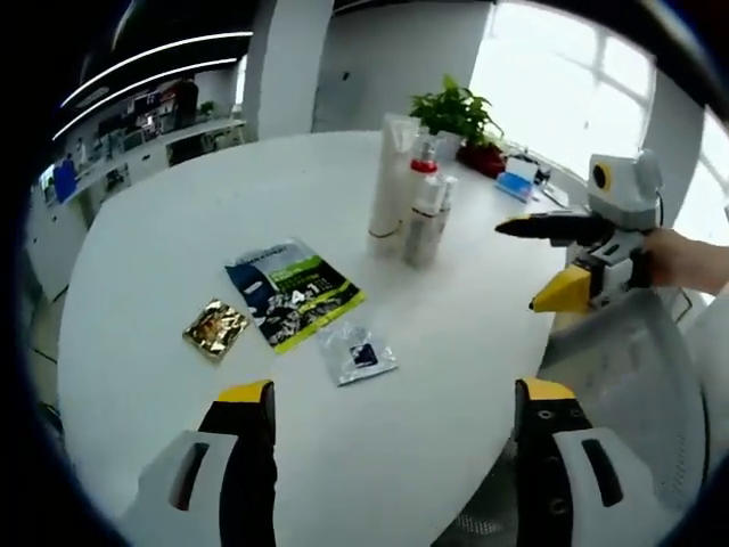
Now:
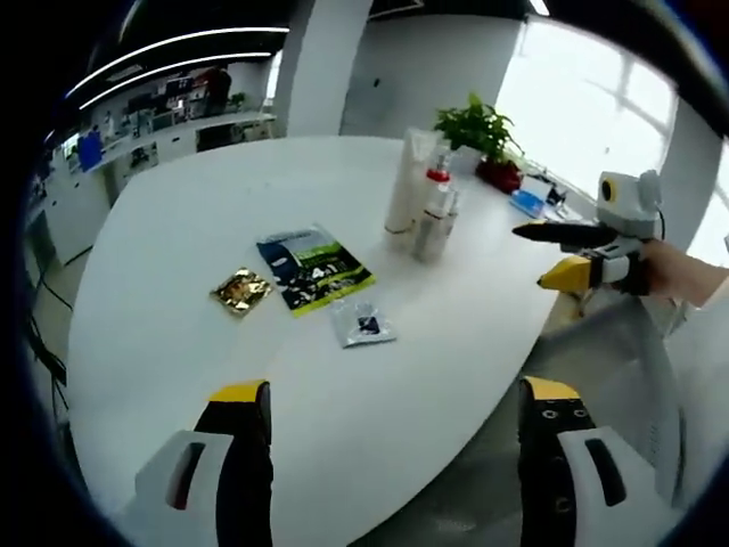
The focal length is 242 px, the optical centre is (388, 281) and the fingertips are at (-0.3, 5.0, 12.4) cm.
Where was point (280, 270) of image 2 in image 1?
[255, 298]
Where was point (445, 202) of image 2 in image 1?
[437, 197]
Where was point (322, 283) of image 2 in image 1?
[305, 308]
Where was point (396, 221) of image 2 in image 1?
[382, 224]
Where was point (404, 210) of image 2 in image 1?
[390, 210]
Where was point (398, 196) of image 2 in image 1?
[381, 194]
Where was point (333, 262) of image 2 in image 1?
[313, 281]
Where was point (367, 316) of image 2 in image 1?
[360, 344]
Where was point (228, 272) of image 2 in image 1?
[199, 307]
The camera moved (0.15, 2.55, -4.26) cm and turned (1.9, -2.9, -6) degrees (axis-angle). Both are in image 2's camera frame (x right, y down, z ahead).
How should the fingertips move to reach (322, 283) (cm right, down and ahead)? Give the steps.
Same point in image 1: (305, 308)
Lens distortion: small
With the camera's turn undone = (305, 308) rotated by (-1.9, 2.9, 6) degrees = (315, 308)
Disparity in y = 308 - 283 = 25 px
Pixels from centre = 308 - 281 = 27 px
Depth = (focal length × move down - pixels from centre × move ahead) / disparity = (242 × 2.55 - 27 × (-4.26)) / 25 = (617.1 - (-115.02)) / 25 = 732.12 / 25 = 29.3 cm
Right of the camera ≈ -8.2 cm
Down from the camera ≈ 0.2 cm
From the fingertips = (right, down, depth) - fingertips = (-8.2, 0.2, 29.3) - (-0.3, 5.0, 12.4) = (-7.9, -4.8, 16.9) cm
Would the fingertips close on that exact spot? no
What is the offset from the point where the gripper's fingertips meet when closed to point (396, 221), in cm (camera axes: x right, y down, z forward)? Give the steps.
Same point in image 1: (382, 224)
Lens distortion: small
With the camera's turn undone = (382, 224) rotated by (-1.9, 2.9, 6) degrees = (400, 233)
Disparity in y = 233 - 221 = 12 px
Pixels from centre = 233 - 281 = -48 px
Depth = (focal length × move down - pixels from centre × move ahead) / disparity = (242 × 2.55 - (-48) × (-4.26)) / 12 = (617.1 - 204.48) / 12 = 412.62 / 12 = 34.4 cm
Right of the camera ≈ 1.2 cm
Down from the camera ≈ -8.7 cm
From the fingertips = (right, down, depth) - fingertips = (1.2, -8.7, 34.4) - (-0.3, 5.0, 12.4) = (1.5, -13.7, 22.0) cm
Would the fingertips close on that exact spot? no
